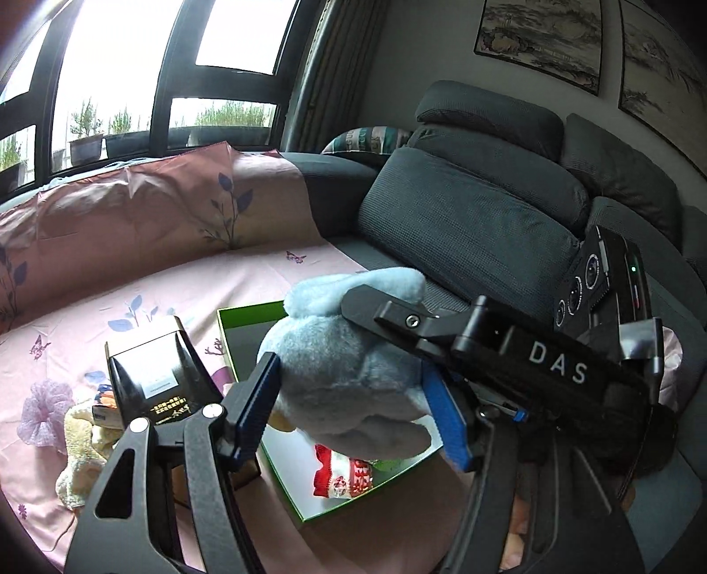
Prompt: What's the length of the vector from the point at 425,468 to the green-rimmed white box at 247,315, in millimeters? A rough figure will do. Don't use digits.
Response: Three hundred millimetres

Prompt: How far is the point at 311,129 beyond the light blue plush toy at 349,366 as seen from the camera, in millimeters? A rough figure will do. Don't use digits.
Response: Nine hundred seventy-two millimetres

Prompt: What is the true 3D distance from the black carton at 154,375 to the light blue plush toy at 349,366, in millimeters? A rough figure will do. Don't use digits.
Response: One hundred sixty-six millimetres

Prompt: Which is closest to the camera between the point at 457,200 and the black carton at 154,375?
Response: The black carton at 154,375

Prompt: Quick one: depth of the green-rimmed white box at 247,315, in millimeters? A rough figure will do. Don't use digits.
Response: Three hundred forty millimetres

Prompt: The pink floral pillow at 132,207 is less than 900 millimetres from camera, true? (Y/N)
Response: Y

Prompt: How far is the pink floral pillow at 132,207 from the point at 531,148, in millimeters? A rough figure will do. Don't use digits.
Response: One thousand one hundred nineteen millimetres

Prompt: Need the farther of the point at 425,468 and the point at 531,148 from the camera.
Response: The point at 531,148

